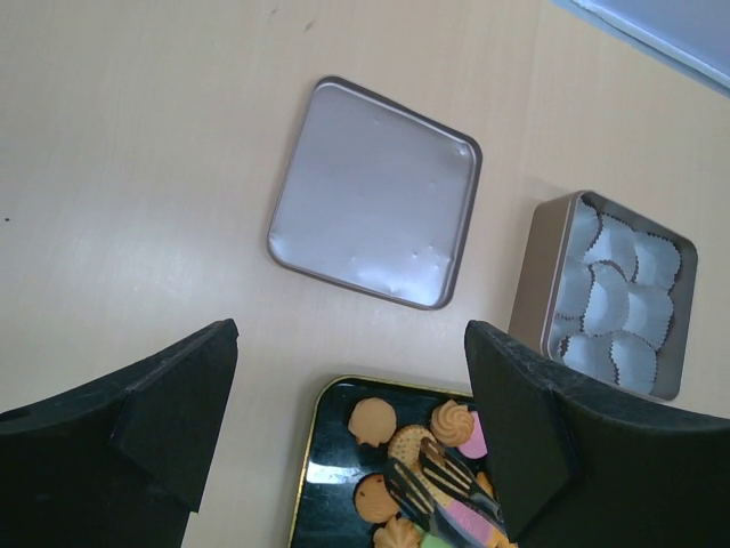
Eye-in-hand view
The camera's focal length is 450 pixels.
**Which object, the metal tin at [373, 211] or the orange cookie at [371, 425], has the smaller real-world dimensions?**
The orange cookie

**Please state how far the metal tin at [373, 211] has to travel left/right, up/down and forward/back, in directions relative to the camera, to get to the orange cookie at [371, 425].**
Left 2 millimeters, down 192 millimeters, back 35 millimeters

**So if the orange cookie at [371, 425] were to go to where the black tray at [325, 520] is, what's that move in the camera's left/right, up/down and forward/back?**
Left 40 millimeters, down 81 millimeters, back 7 millimeters

